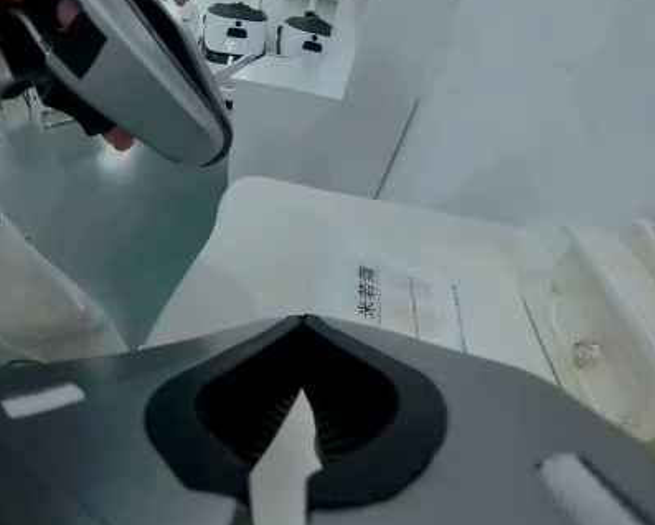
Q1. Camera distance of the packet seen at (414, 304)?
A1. around 19.2 cm

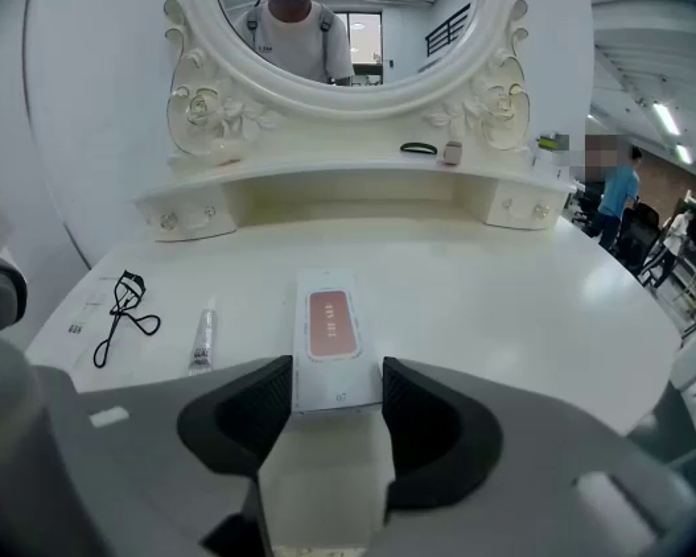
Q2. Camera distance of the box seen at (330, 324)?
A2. around 12.2 cm

